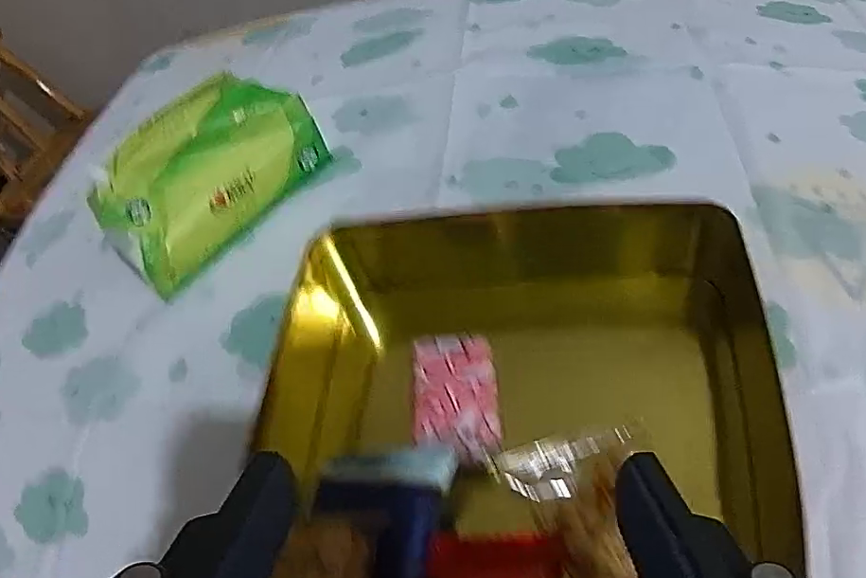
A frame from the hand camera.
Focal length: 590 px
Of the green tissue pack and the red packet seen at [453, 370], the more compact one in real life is the red packet.
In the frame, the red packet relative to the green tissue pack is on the right.
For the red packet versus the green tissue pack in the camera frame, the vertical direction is down.
